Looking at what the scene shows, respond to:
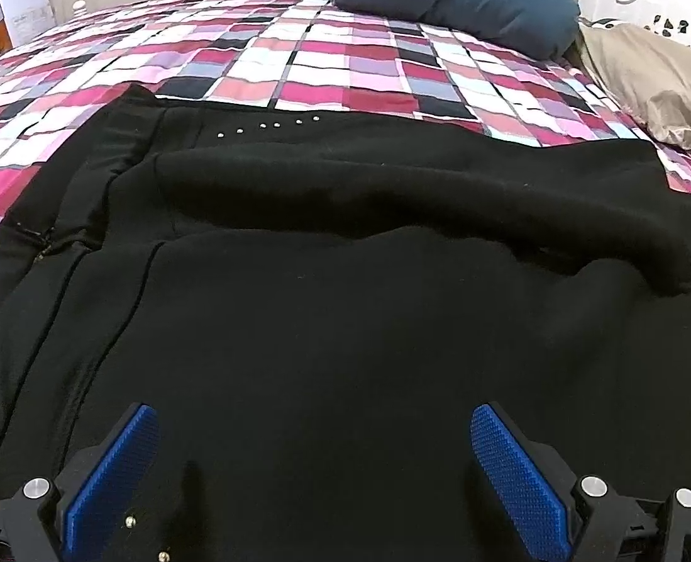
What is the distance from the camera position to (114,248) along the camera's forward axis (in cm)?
18.1

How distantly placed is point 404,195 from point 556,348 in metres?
0.108

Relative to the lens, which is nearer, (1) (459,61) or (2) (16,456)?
(2) (16,456)

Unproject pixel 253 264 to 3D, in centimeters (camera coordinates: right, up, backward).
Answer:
(-4.5, 0.9, -18.5)

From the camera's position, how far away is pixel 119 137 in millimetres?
231

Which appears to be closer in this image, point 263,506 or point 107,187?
point 263,506

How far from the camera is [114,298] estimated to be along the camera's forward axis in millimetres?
164

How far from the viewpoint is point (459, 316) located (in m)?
0.169

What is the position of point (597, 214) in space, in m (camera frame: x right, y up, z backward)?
(0.154, 0.041, -0.197)

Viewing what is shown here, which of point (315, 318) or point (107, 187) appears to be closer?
point (315, 318)

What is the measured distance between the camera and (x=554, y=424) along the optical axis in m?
0.146

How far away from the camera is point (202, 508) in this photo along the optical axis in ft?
0.379

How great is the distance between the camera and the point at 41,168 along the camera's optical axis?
19.0 centimetres

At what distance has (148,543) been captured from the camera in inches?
4.07

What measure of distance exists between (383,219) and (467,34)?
2.439ft

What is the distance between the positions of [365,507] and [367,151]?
222mm

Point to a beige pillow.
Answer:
(672, 86)

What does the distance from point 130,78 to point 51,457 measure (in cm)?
44.4
